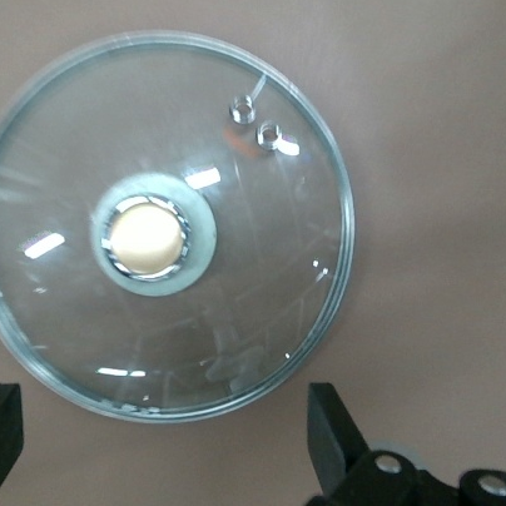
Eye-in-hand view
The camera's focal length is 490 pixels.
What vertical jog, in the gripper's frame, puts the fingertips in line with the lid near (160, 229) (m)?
up: 0.045 meters
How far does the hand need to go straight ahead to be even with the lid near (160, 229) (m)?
0.089 meters
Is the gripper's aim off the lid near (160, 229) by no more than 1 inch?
nope
